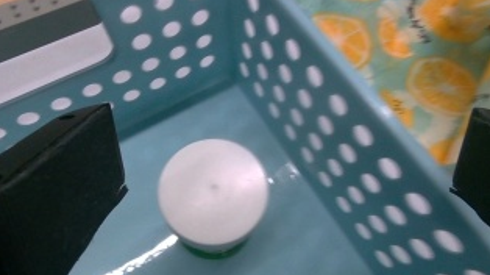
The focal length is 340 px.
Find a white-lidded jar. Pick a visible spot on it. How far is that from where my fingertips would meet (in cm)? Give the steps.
Where the fingertips would meet: pixel (280, 133), depth ≈ 10.8 cm
White-lidded jar: pixel (213, 192), depth ≈ 12.4 cm
Ahead = object depth − fingertip depth = 12.4 − 10.8 = 1.6 cm
Right of the fingertips ≈ -2.4 cm
Down from the fingertips ≈ 2.1 cm
Distance = √(ahead² + right² + down²) = √(1.6² + (-2.4)² + 2.1²) = 3.6 cm
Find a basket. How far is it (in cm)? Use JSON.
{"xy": [340, 141], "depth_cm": 13.9}
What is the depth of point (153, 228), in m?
0.170
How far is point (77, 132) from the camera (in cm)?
7.1
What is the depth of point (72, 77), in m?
0.149
